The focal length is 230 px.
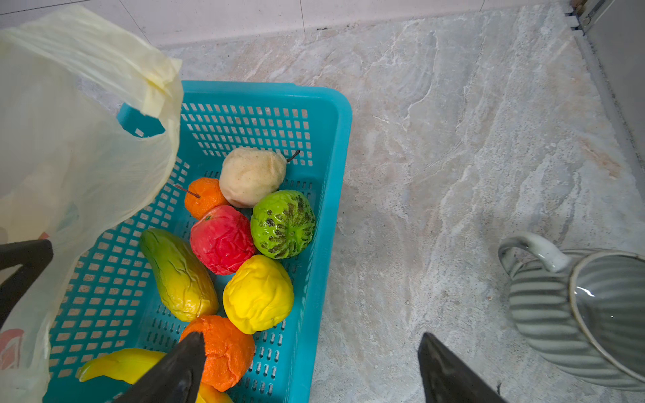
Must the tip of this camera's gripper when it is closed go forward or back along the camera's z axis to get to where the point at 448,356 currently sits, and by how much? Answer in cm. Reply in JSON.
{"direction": "back", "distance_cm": 1.8}

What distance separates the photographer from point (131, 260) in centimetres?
26.9

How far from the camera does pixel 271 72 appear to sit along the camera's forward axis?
1.278 ft

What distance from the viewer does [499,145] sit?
0.939 feet

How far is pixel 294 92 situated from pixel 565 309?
0.281 meters

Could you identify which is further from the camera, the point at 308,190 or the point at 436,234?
the point at 308,190

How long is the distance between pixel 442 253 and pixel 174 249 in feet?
1.005

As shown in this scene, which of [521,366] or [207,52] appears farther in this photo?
[207,52]

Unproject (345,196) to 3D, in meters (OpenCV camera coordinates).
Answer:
(0.043, -0.021, 0.296)

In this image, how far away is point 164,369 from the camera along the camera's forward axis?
0.236ft

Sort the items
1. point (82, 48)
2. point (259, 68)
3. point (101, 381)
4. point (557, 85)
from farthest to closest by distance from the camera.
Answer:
point (259, 68), point (557, 85), point (101, 381), point (82, 48)

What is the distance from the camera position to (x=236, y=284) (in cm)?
22.2

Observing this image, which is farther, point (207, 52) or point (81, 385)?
point (207, 52)

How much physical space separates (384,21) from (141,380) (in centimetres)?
52.3

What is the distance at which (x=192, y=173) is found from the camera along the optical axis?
335 millimetres

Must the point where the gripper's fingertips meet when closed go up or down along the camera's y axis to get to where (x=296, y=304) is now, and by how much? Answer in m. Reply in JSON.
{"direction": "down", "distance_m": 0.047}

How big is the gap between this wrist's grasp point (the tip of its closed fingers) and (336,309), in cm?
17.2

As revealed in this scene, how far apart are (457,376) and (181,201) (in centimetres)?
34.9

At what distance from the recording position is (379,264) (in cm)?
26.4

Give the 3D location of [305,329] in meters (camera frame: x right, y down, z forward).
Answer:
(-0.004, 0.076, 0.159)

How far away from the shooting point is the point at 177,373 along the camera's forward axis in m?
0.074

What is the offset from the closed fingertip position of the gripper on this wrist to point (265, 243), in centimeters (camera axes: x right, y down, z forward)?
(-4.6, -2.2, 13.3)

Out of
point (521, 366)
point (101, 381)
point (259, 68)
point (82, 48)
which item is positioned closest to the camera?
point (82, 48)

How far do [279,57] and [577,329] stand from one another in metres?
0.481

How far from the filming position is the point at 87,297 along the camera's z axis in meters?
0.233

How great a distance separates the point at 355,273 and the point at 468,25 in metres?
0.407

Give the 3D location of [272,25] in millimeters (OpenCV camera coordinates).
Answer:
(-75, -335, 429)
